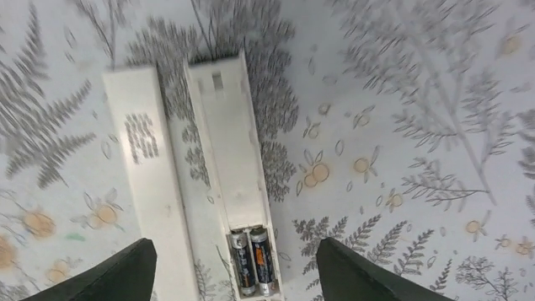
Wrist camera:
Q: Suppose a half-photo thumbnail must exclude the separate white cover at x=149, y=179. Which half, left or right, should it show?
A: right
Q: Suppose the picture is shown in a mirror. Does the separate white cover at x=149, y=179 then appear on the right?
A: yes
